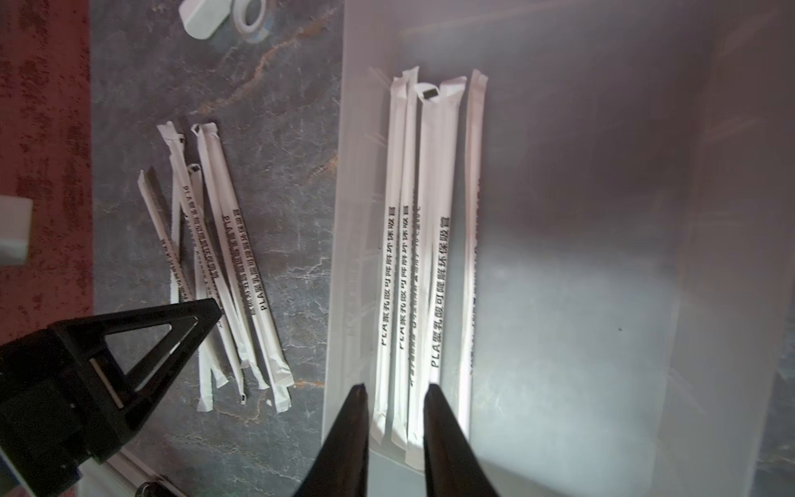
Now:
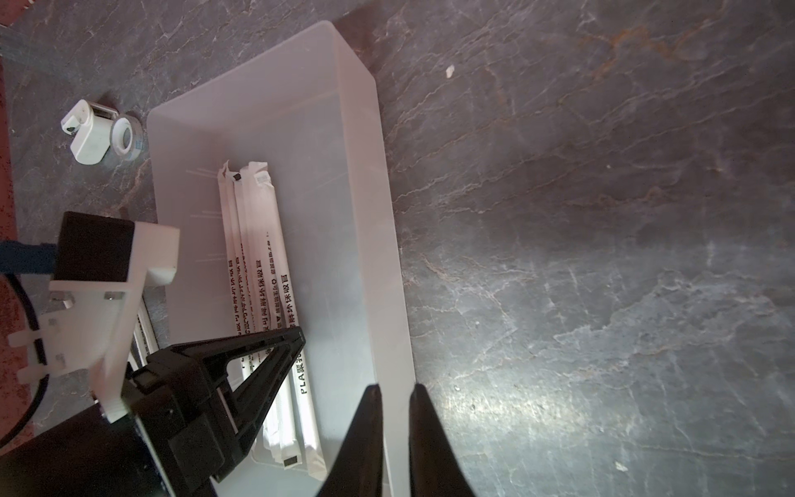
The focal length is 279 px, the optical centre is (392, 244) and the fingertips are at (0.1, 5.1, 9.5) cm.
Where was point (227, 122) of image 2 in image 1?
[423, 10]
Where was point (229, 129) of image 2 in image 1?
[417, 21]
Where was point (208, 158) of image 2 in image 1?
[388, 58]
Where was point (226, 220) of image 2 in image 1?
[395, 150]
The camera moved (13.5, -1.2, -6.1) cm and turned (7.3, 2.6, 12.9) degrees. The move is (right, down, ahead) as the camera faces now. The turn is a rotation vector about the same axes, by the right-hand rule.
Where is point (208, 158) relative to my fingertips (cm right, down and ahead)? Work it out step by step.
Same point in image 1: (388, 58)
Lens distortion: small
Corrected for the turn = (388, 58) rotated by (-7.3, -2.6, -12.9) degrees = (341, 111)
Parallax in x = 341 - 208 = 133 px
Pixels from centre = 341 - 392 = -51 px
Depth = (focal length · move right - pixels from centre · move ahead) / parallax = (279 · 13.5 - (-51) · (-6.1)) / 133 = (3766.5 - 311.1) / 133 = 3455.4 / 133 = 26.0 cm
Right of the camera ≈ -17.2 cm
Down from the camera ≈ -7.5 cm
From the fingertips = (right, down, depth) - fingertips = (-17.2, -7.5, 26.0) - (0.1, 5.1, 9.5) = (-17.3, -12.6, 16.5) cm
Between the fingers? no
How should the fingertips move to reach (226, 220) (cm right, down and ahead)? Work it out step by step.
Same point in image 1: (395, 150)
Lens distortion: small
Corrected for the turn = (395, 150) rotated by (-7.3, -2.6, -12.9) degrees = (366, 191)
Parallax in x = 366 - 226 = 140 px
Pixels from centre = 366 - 392 = -26 px
Depth = (focal length · move right - pixels from centre · move ahead) / parallax = (279 · 13.5 - (-26) · (-6.1)) / 140 = (3766.5 - 158.6) / 140 = 3607.9 / 140 = 25.8 cm
Right of the camera = (x - centre x) · depth / focal length = (226 - 392) · 25.8 / 279 = -15.4 cm
Down from the camera = (y - centre y) · depth / focal length = (220 - 244) · 25.8 / 279 = -2.2 cm
From the fingertips = (right, down, depth) - fingertips = (-15.4, -2.2, 25.8) - (0.1, 5.1, 9.5) = (-15.5, -7.3, 16.3) cm
Between the fingers? no
